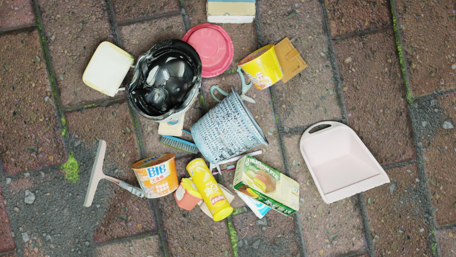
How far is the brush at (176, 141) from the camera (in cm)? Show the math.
Edge pixels: (160, 139), (198, 149)
Physical size across the line of sight ~ 13.8 cm
Apparent size = sqrt((198 - 160)**2 + (149 - 139)**2) = 39 px
Focal length ~ 330 px
Depth = focal length * physical size / apparent size = 330 * 13.8 / 39 = 116.8 cm
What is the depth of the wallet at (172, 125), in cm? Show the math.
Edge pixels: (158, 124), (183, 124)
Physical size across the line of sight ~ 8.5 cm
Apparent size = 183 - 158 = 25 px
Depth = focal length * physical size / apparent size = 330 * 8.5 / 25 = 112.2 cm
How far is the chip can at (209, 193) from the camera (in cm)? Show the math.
Edge pixels: (193, 159), (225, 218)
Physical size across the line of sight ~ 22.3 cm
Apparent size = sqrt((225 - 193)**2 + (218 - 159)**2) = 67 px
Depth = focal length * physical size / apparent size = 330 * 22.3 / 67 = 109.8 cm
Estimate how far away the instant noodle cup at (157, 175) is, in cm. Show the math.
Edge pixels: (131, 167), (175, 156)
Physical size across the line of sight ~ 15.4 cm
Apparent size = sqrt((175 - 131)**2 + (167 - 156)**2) = 45 px
Depth = focal length * physical size / apparent size = 330 * 15.4 / 45 = 112.9 cm
